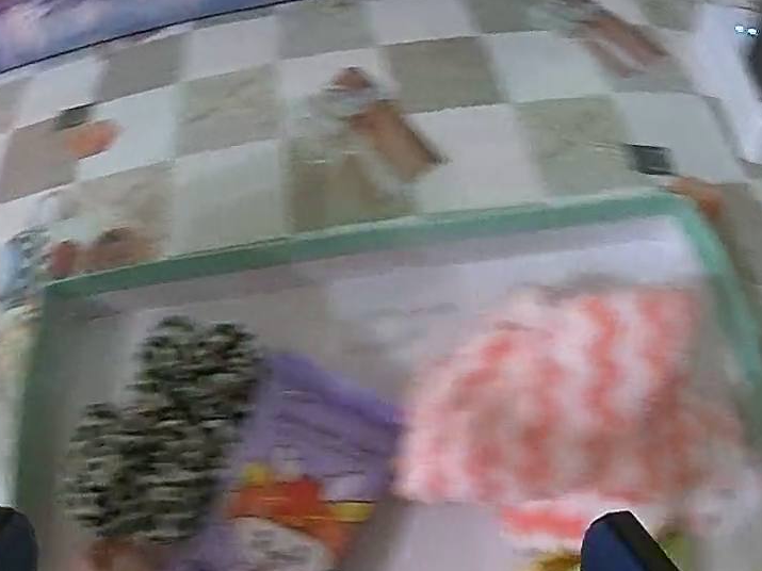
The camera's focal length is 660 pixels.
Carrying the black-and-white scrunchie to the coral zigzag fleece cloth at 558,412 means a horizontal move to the right in the frame.
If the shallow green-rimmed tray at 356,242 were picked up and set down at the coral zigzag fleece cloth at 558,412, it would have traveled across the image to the right.
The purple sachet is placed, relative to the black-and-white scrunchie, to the right in this shot.
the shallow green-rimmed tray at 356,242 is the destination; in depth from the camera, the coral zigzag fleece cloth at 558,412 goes farther
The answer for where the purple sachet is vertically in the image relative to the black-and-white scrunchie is down.
